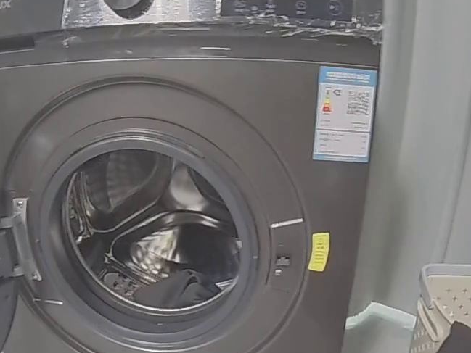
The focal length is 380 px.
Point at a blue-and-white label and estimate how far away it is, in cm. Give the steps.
Pixel: (344, 90)
Edge pixels: (341, 161), (348, 68)
Apparent size = sqrt((348 - 341)^2 + (161 - 68)^2) = 93 px
Real size: about 10.9 cm
Depth = focal length * real size / apparent size = 380 * 10.9 / 93 = 44.5 cm
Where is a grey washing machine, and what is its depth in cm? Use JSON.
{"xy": [136, 218], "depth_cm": 81.6}
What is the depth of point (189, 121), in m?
0.449
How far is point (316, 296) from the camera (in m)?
0.509
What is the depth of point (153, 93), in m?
0.436
